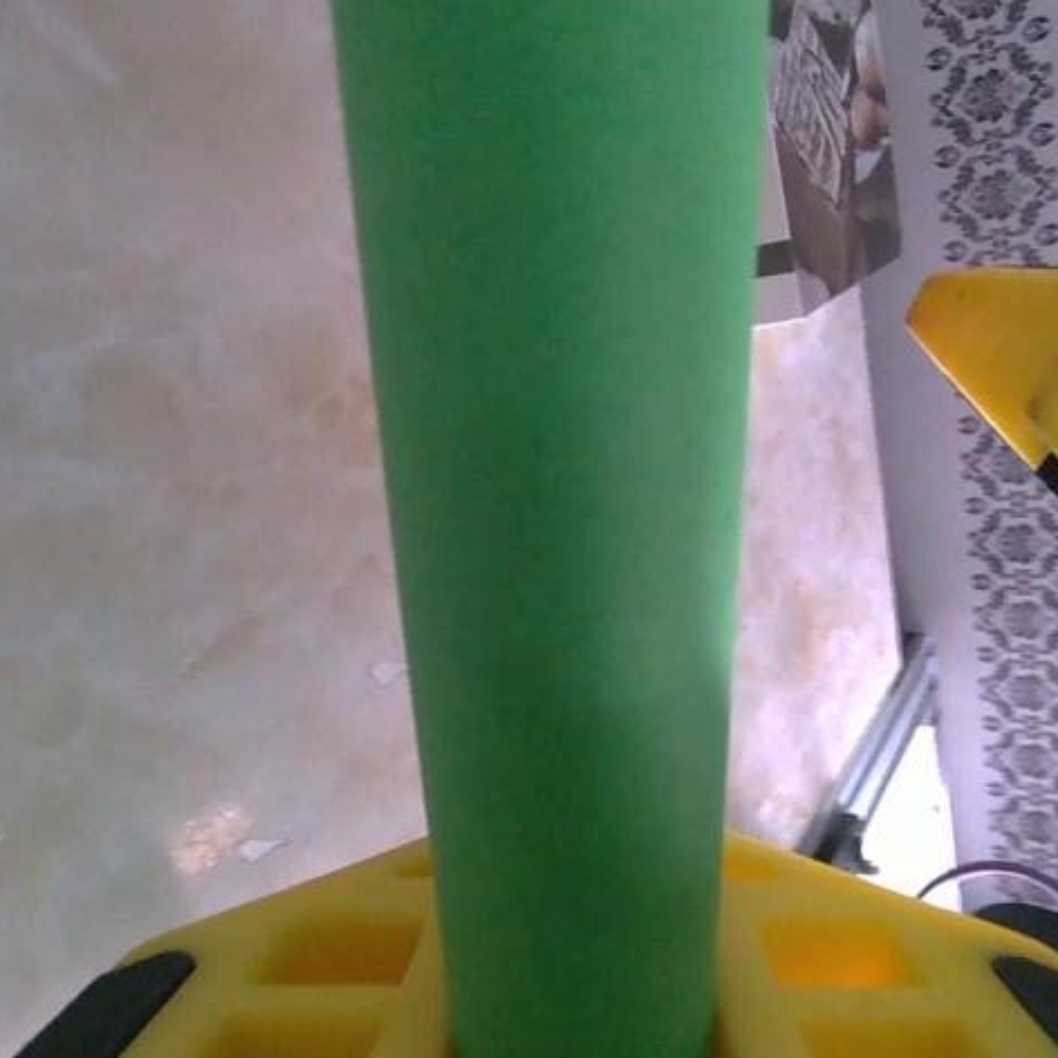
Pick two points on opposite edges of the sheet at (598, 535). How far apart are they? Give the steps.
Physical size ≈ 2.0 cm
Endpoints: (393, 535), (740, 535)
Size in the image = 740 - 393 = 347 px
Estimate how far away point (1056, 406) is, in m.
0.148
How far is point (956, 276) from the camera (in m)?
0.233
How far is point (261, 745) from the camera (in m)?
0.197
